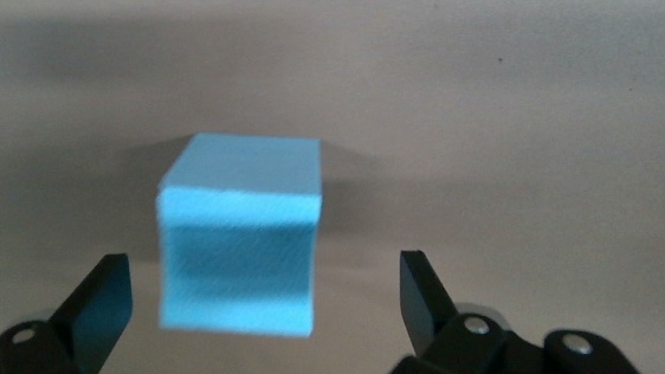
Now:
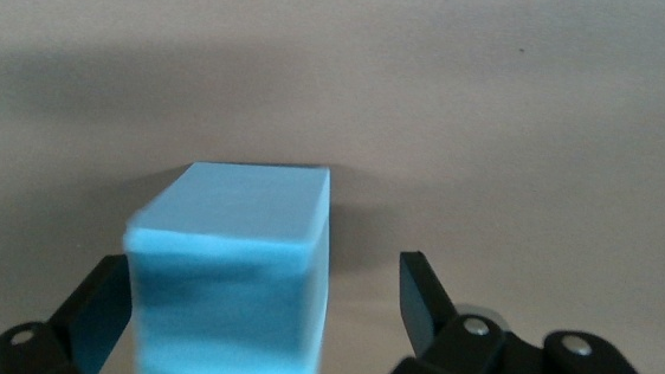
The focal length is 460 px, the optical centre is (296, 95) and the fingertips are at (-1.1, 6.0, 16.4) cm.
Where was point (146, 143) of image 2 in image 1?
[154, 113]
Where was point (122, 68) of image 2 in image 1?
[136, 41]
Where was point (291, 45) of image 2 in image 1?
[294, 35]
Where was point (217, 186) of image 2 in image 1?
[226, 152]
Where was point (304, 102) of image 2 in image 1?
[301, 87]
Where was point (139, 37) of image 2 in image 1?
[155, 14]
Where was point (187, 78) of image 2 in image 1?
[196, 56]
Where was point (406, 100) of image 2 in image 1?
[392, 94]
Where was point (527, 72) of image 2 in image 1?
[503, 80]
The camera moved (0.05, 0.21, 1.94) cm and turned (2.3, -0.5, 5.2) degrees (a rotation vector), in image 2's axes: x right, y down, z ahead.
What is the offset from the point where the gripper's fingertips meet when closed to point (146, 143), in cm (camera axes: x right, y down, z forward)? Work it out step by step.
Match in image 1: (154, 113)
Lens distortion: small
With the camera's turn undone = (154, 113) rotated by (-2.3, 0.5, -5.2) degrees = (161, 144)
Shift in x = 161 − 146 = 15 px
Pixels from centre = 161 − 296 = -135 px
Depth = (focal length × move right − pixels from centre × move ahead) ÷ shift = (460 × 0.05 − (-135) × 1.94) ÷ 15 = (23 − (-261.9)) ÷ 15 = 284.9 ÷ 15 = 19.0 cm
Right of the camera = (x − centre x) × depth ÷ focal length = (146 − 296) × 19.0 ÷ 460 = -6.2 cm
Down from the camera = (y − centre y) × depth ÷ focal length = (143 − 95) × 19.0 ÷ 460 = 2.0 cm
From the fingertips = (right, down, depth) − fingertips = (-6.2, 2.0, 19.0) − (-1.1, 6.0, 16.4) = (-5.1, -4.0, 2.6) cm
If I closed now, would that point be between the fingertips? no
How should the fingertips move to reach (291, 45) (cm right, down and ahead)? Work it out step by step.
Match in image 1: (294, 35)
Lens distortion: small
With the camera's turn undone = (294, 35) rotated by (-2.3, 0.5, -5.2) degrees = (293, 54)
Shift in y = 54 − 45 = 9 px, too small to triangulate
Depth ≈ 18.4 cm
Right of the camera = (x − centre x) × depth ÷ focal length = (291 − 296) × 18.4 ÷ 460 = -0.2 cm
Down from the camera = (y − centre y) × depth ÷ focal length = (45 − 95) × 18.4 ÷ 460 = -2.0 cm
From the fingertips = (right, down, depth) − fingertips = (-0.2, -2.0, 18.4) − (-1.1, 6.0, 16.4) = (0.9, -8.0, 2.0) cm
If I closed now, would that point be between the fingertips? no
